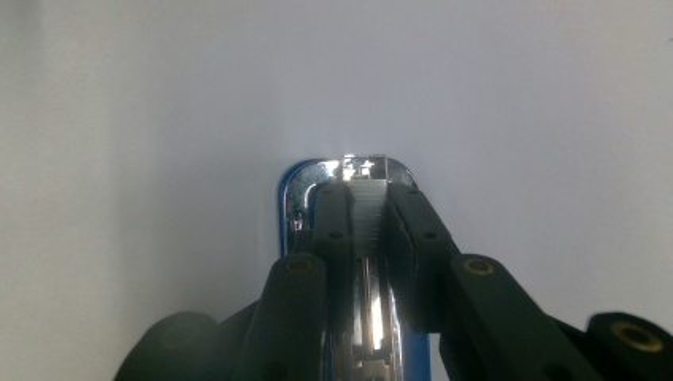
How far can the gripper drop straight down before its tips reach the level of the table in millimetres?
~35 mm
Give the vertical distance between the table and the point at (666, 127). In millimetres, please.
~0 mm
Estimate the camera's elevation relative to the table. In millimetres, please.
~146 mm
